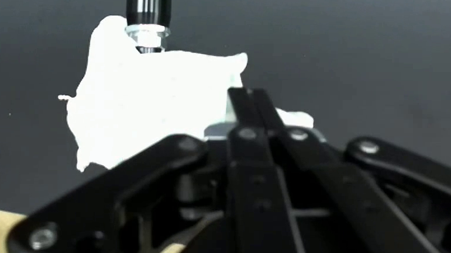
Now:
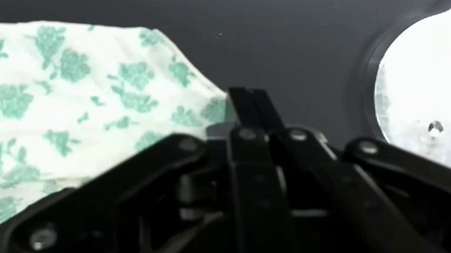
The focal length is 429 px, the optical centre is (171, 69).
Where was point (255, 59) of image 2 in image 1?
[410, 7]
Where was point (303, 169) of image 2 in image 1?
on the gripper
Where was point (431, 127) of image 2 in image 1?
out of view
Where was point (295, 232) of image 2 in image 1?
on the gripper
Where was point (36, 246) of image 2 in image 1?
on the gripper
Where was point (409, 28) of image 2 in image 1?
out of view
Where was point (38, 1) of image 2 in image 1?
out of view
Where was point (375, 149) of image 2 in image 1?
on the gripper
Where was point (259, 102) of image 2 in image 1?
on the gripper
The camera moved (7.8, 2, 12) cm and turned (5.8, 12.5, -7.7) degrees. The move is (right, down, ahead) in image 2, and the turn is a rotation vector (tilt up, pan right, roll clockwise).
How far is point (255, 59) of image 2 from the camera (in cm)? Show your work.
Same point in image 1: (410, 7)
Lens distortion: small
With the camera's turn undone = (410, 7) rotated by (-5.8, -12.5, 7.7) degrees = (301, 78)
Disparity in x = 301 - 255 = 46 px
Pixels from centre = 301 - 171 = 130 px
Depth = (focal length * move right - pixels from centre * move ahead) / disparity = (429 * 7.8 - 130 * 12) / 46 = (3346.2 - 1560) / 46 = 1786.2 / 46 = 38.8 cm
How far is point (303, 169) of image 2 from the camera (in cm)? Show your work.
Same point in image 1: it moves with the camera, so can't triangulate
Estimated depth: about 10.9 cm
